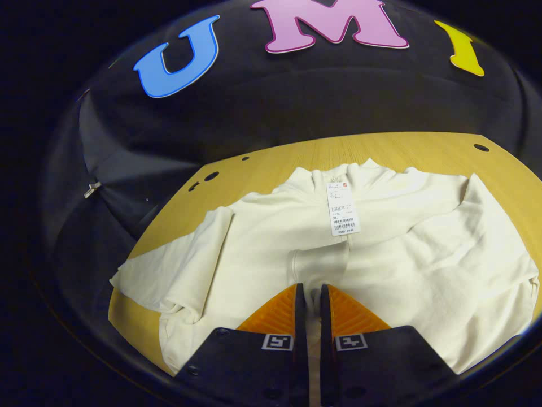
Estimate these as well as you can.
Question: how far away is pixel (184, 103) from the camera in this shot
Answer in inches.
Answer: Approximately 17.0 inches

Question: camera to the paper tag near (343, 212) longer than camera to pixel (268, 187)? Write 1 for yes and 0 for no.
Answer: 0

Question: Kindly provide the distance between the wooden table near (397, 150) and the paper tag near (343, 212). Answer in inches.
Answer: Approximately 11.0 inches

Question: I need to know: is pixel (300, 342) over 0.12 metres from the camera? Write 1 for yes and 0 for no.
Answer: 0

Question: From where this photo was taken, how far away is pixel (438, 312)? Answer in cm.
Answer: Approximately 7.6 centimetres

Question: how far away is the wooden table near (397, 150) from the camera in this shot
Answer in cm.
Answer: Approximately 34.7 centimetres

